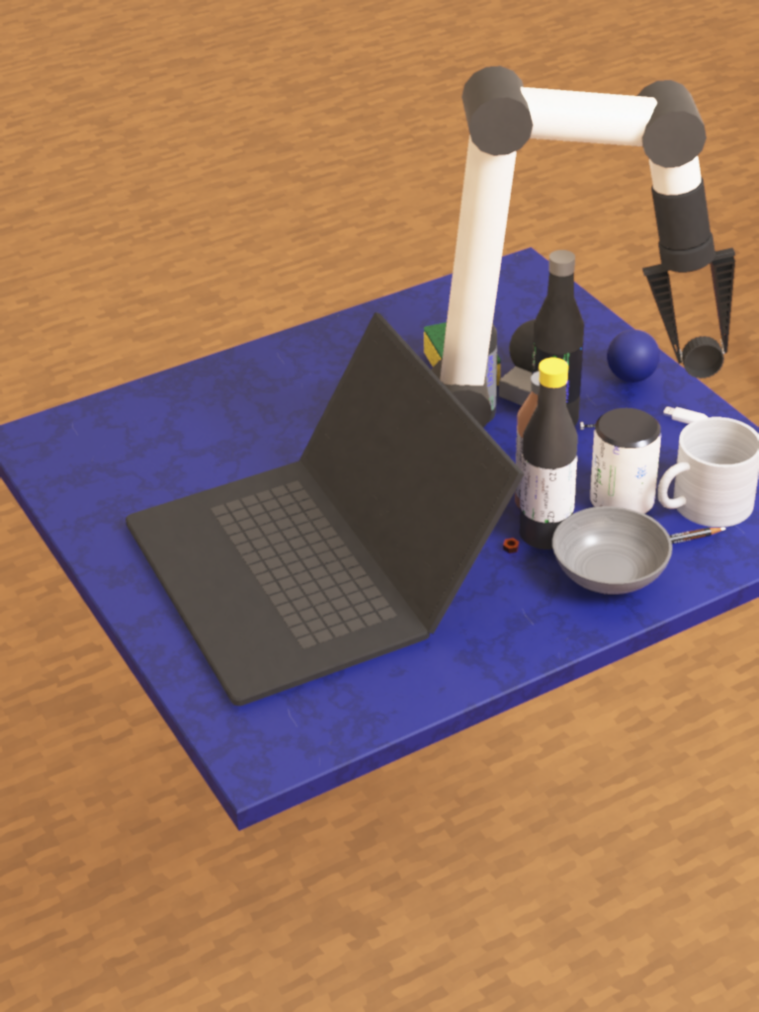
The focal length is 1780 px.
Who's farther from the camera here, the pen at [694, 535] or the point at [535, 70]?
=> The point at [535, 70].
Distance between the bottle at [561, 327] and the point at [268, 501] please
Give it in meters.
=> Around 0.40 m.
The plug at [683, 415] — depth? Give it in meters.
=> Around 2.19 m.
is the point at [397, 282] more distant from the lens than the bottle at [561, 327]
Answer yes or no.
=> Yes.
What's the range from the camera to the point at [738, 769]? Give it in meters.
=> Around 2.95 m.
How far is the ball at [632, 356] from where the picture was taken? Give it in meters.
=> Around 2.21 m.
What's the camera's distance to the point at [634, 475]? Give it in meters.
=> Around 2.00 m.
